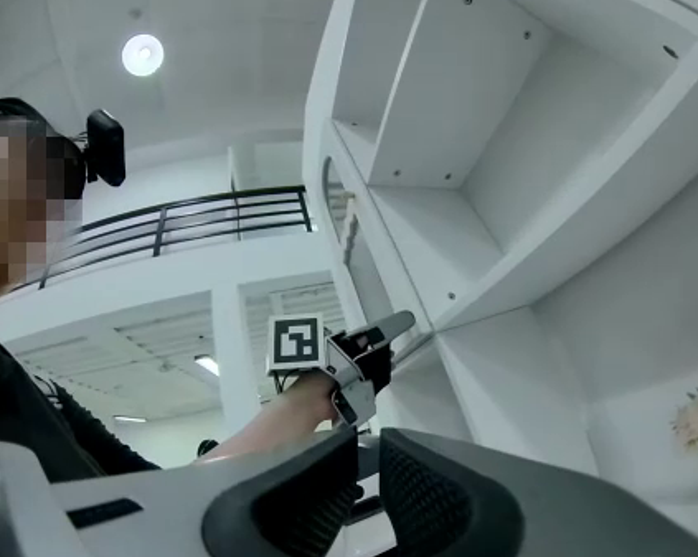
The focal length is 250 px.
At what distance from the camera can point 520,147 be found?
0.39 metres

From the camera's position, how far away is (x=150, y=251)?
7.284 ft

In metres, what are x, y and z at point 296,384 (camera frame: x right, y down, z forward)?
(-0.066, 0.130, 0.287)

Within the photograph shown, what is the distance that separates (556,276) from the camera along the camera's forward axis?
28.4cm

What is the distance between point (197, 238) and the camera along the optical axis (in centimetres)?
236.5

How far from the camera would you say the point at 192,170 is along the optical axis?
329.4cm

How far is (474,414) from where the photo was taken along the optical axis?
281 millimetres

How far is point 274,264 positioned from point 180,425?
5230 mm

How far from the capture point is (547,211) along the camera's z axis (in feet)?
1.19

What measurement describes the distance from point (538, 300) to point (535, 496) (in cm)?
47.0

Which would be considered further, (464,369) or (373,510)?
(373,510)

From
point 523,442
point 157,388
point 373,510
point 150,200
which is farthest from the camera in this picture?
point 157,388

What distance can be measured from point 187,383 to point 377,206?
15.846 feet

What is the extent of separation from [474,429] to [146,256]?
2979 millimetres

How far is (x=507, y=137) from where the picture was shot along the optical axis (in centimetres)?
40.7

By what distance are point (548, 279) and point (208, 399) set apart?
6046 mm

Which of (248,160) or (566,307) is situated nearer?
(566,307)

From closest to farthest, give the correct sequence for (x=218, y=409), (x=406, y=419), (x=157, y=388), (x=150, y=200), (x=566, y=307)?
(x=566, y=307) → (x=406, y=419) → (x=150, y=200) → (x=157, y=388) → (x=218, y=409)

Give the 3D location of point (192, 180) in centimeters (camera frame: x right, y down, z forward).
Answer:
(-222.6, -142.4, 318.2)

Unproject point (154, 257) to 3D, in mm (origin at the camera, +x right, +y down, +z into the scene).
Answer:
(-1774, -220, 1983)

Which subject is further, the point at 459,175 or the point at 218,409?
the point at 218,409

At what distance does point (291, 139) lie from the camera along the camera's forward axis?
3726 millimetres

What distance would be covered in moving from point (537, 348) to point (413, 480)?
1.357 feet
